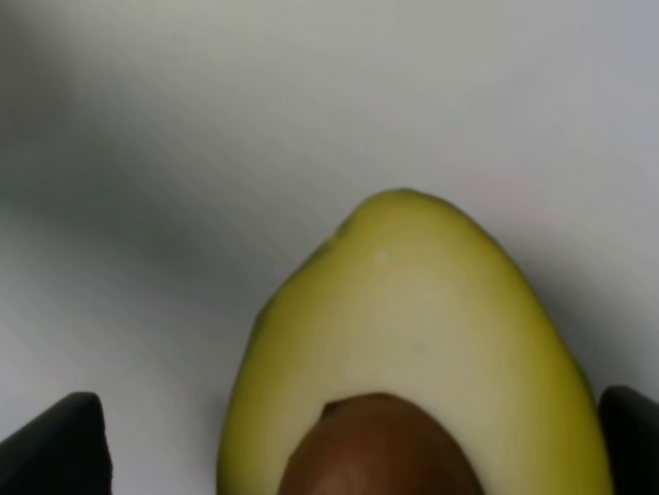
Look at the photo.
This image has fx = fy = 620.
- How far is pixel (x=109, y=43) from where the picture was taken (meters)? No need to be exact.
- about 0.13 meters
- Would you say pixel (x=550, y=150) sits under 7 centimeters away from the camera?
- no
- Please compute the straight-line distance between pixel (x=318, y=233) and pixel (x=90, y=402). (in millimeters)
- about 58 millimeters
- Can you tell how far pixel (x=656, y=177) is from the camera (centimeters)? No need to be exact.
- about 13 centimeters
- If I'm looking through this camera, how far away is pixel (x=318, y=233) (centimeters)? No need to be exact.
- about 14 centimeters
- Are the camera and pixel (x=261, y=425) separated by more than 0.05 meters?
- yes
